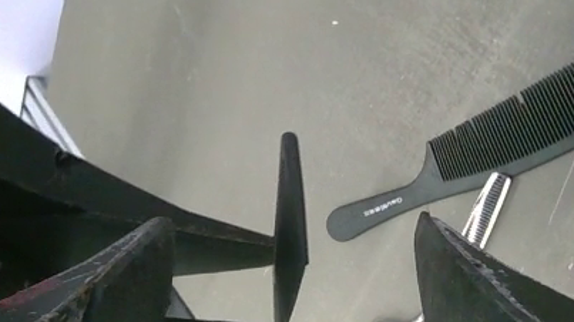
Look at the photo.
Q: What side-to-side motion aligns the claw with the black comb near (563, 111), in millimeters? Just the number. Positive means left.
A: -122
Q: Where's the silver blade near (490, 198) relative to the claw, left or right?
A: right
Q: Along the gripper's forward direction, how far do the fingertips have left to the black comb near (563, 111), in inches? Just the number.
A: 3.9
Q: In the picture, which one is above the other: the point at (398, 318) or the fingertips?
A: the fingertips
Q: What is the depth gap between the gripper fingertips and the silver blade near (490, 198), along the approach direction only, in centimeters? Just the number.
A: 8.2
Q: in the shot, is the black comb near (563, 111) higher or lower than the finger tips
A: higher
